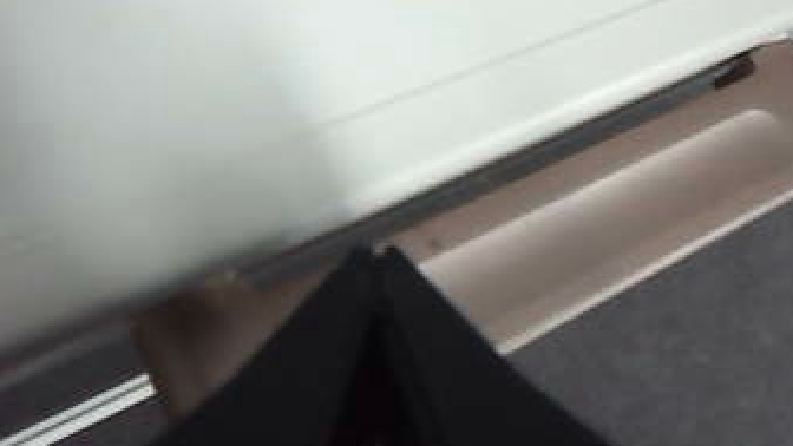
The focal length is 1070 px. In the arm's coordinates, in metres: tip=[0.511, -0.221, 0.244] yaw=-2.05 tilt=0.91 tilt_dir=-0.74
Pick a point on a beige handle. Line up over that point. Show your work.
Beige handle: at (640, 208)
Going straight down, the gripper lands at: (333, 366)
Offset right in the image: about 0.053 m
Offset up in the image: about 0.031 m
Image right, in the arm's axes = (cos(yaw), sin(yaw)) = (cos(-2.05), sin(-2.05)) = (-0.461, -0.887)
Image up, in the arm's axes = (-sin(yaw), cos(yaw)) = (0.887, -0.461)
Move = offset right * image right + offset up * image up = 0.053 * (-0.461, -0.887) + 0.031 * (0.887, -0.461) = (0.003, -0.061) m
New position = tip + move = (0.511, -0.221) + (0.003, -0.061) = (0.514, -0.282) m
Length of the move = sqrt(0.003^2 + (-0.061)^2) = 0.061 m
Already lined up (within 0.02 m)? 0.061 >= 0.02, so no
